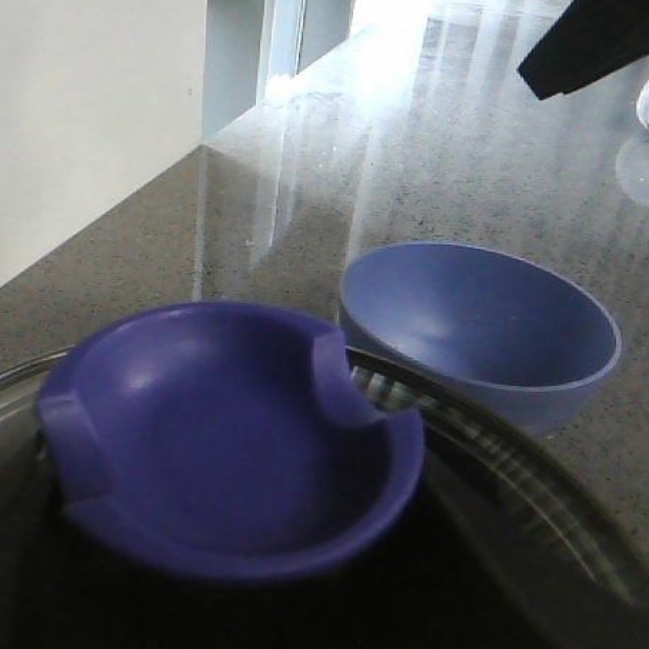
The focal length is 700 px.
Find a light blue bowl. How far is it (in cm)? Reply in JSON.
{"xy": [481, 319], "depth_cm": 45.8}
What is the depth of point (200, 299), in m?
0.50
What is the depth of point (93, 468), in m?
0.10
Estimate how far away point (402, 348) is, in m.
0.44
